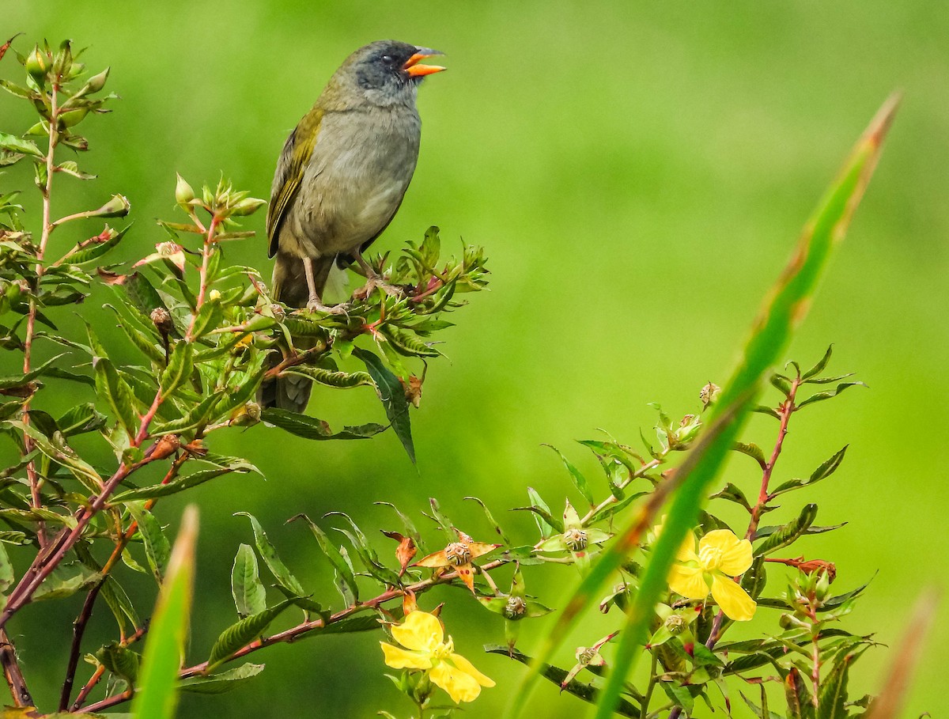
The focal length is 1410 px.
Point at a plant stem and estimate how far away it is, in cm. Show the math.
Pixel: (34, 309)
Opposite edges: (42, 548), (57, 77)
Size in pixels = √((57 - 42)² + (548 - 77)²) = 471 px
Real size ≈ 21.1 cm
Distance = focal length · real size / size in pixels = 1410 · 21.1 / 471 = 63.2 cm
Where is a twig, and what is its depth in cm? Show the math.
Pixel: (99, 585)
Opposite edges: (58, 709), (182, 452)
Size in pixels = √((182 - 58)² + (709 - 452)²) = 285 px
Real size ≈ 12.1 cm
Distance = focal length · real size / size in pixels = 1410 · 12.1 / 285 = 59.9 cm
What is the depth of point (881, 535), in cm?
93.4
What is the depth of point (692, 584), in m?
0.60
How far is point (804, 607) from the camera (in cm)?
61.9
